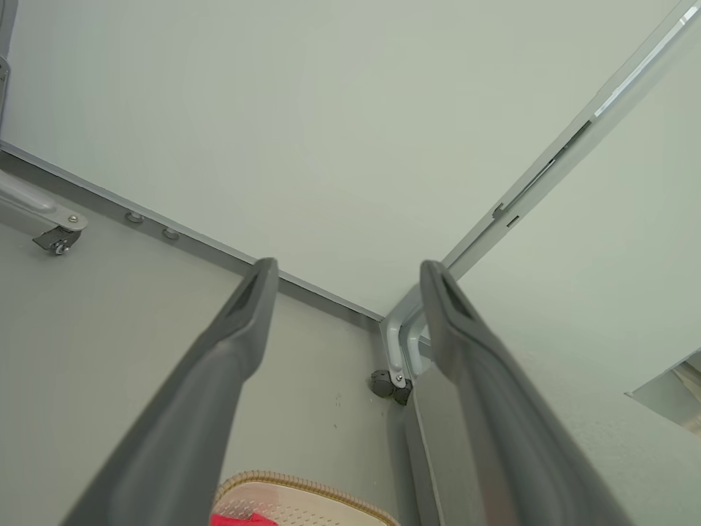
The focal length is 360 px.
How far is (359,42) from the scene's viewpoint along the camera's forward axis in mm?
650

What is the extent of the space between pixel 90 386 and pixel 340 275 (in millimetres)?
581

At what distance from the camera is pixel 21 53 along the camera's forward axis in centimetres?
59.6

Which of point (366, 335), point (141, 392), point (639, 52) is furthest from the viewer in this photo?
point (366, 335)

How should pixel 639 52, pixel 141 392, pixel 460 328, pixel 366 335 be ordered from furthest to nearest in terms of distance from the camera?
pixel 366 335, pixel 639 52, pixel 141 392, pixel 460 328

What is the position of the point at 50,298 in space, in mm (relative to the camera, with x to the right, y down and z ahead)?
(-529, 62, 588)

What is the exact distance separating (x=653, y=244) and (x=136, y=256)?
51.18 inches

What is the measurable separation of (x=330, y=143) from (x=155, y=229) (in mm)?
496

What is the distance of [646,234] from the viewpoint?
924mm

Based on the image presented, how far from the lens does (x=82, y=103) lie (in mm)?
653

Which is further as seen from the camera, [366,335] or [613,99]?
[366,335]

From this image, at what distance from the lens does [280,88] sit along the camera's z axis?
679 mm

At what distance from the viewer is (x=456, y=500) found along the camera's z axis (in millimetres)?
570

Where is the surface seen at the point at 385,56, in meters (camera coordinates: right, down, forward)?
(0.063, -0.380, 0.667)

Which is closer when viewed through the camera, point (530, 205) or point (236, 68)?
point (236, 68)

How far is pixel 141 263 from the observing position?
2.531 feet

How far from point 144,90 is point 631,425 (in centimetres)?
112.7

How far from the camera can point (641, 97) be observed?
2.407 feet

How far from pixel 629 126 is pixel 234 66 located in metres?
0.817

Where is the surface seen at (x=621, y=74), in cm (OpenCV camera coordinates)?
(54.4, -37.9, 72.1)

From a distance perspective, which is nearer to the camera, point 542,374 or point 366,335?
point 542,374

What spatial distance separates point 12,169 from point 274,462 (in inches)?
32.19

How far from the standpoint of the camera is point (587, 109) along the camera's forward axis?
75.2 cm
